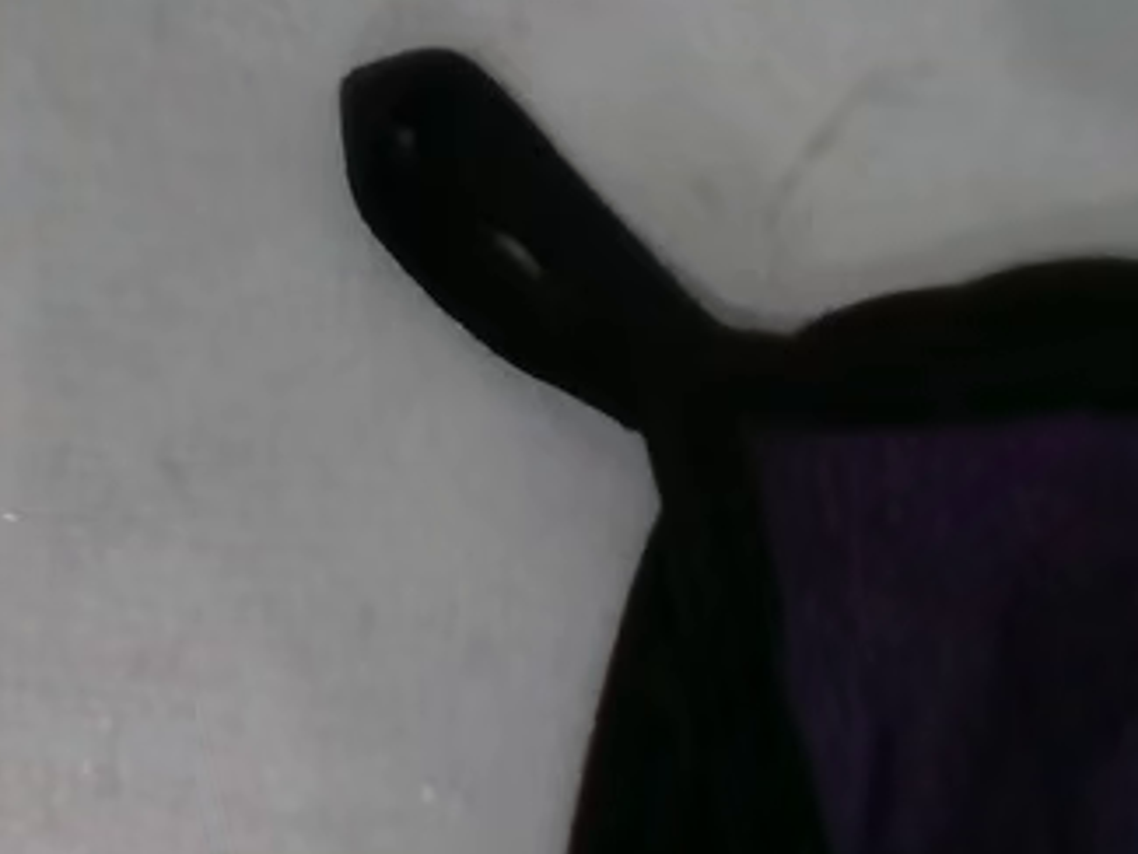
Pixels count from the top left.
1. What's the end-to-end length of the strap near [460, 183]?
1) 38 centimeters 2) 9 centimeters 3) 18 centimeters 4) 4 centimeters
4
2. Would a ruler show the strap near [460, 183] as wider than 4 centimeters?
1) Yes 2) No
2
